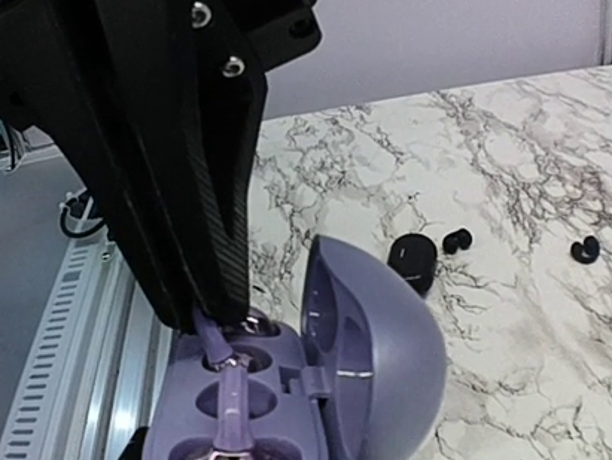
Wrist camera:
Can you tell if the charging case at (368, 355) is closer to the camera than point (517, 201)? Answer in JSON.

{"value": true}

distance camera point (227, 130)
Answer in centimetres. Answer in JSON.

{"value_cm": 12.7}

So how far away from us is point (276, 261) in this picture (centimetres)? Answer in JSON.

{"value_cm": 45.0}

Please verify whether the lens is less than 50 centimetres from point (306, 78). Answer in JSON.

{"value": false}

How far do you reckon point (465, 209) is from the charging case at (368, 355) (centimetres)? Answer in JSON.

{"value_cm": 43.3}

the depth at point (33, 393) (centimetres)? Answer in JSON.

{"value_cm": 34.6}

